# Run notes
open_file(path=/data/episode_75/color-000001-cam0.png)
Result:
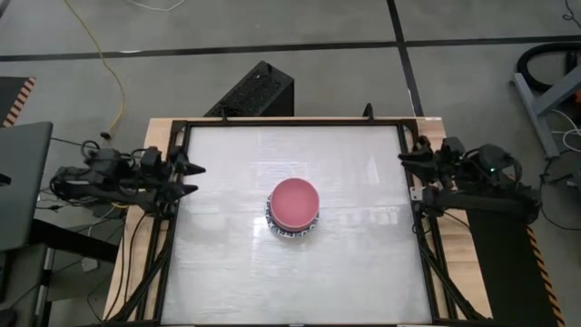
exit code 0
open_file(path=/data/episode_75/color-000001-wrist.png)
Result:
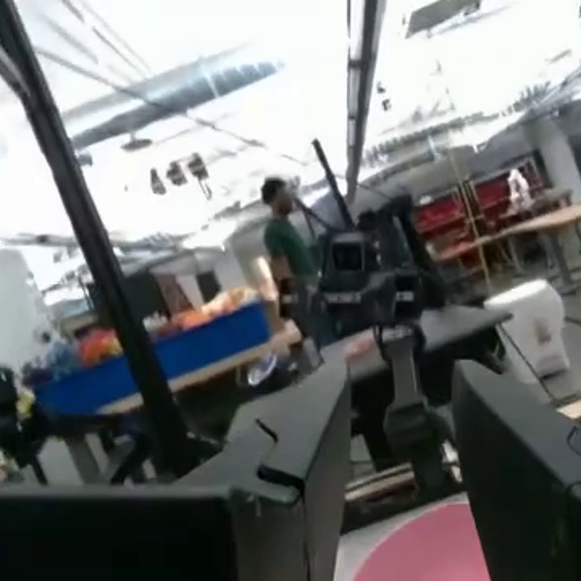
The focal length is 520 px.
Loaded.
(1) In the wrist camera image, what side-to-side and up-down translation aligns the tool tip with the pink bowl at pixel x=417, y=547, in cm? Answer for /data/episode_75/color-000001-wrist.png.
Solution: right 4.8, then down 31.2
